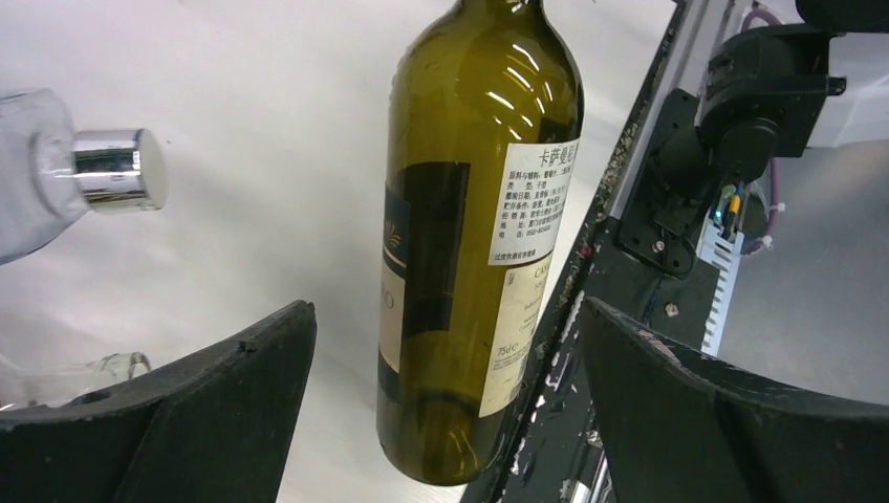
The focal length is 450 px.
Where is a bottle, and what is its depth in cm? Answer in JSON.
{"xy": [485, 107], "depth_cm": 14.6}
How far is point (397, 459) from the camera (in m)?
0.224
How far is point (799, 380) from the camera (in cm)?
38.2
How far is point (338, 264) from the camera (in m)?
0.332
